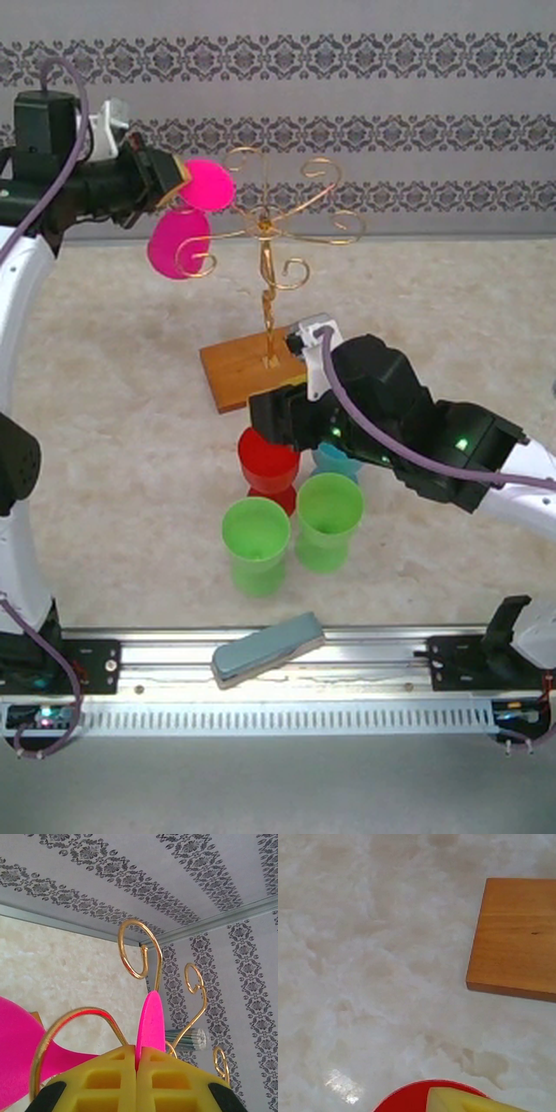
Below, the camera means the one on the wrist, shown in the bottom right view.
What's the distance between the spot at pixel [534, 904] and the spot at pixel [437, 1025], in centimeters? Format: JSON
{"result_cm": 15}
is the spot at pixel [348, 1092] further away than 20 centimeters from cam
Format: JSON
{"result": true}
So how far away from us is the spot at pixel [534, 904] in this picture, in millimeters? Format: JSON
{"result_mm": 424}
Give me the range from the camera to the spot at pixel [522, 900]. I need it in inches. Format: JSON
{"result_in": 17}
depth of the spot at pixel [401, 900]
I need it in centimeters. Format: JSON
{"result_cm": 48}
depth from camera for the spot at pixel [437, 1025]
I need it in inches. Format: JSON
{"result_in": 16}
